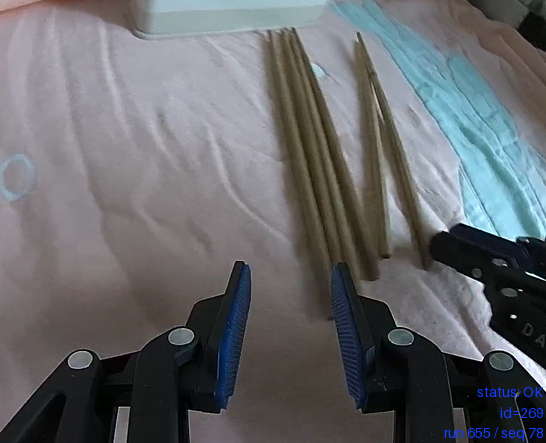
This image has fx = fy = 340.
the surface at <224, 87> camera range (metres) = 0.214
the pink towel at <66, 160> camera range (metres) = 0.155
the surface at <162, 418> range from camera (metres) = 0.056
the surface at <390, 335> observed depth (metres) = 0.079
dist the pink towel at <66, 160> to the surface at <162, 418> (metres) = 0.150
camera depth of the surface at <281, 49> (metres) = 0.255
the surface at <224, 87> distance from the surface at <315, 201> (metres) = 0.101
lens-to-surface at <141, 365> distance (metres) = 0.071
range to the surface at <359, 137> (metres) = 0.226
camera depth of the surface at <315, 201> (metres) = 0.185
